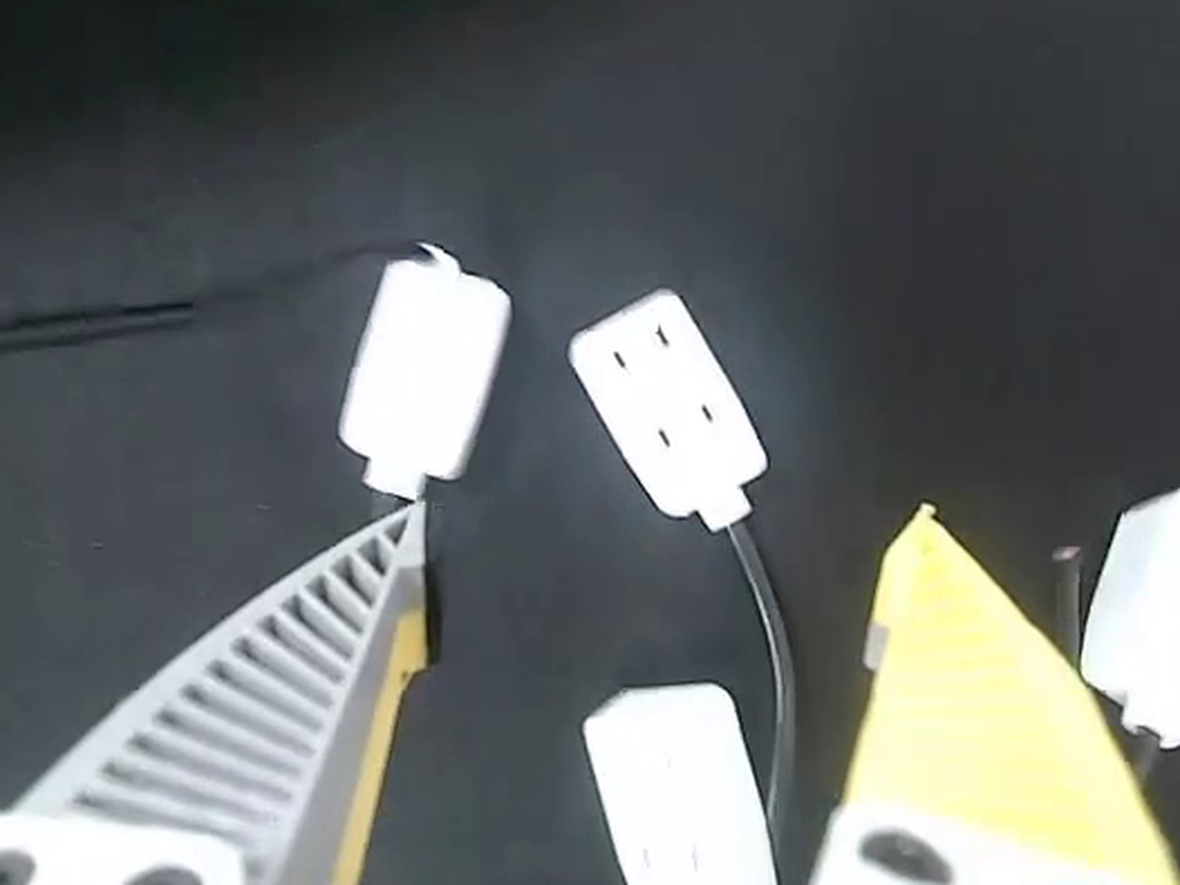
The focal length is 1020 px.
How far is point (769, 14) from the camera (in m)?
0.275
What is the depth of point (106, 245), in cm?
26.7
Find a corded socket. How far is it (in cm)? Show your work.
Position in the image: (1158, 615)
Endpoints: (1156, 498), (1156, 733)
Span in pixels = 733 − 498 = 235 px
Physical span ≈ 5.4 cm
Depth = focal length × physical span ÷ span in pixels = 1020 × 5.4 ÷ 235 = 23.4 cm
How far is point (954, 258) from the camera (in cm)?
26.3
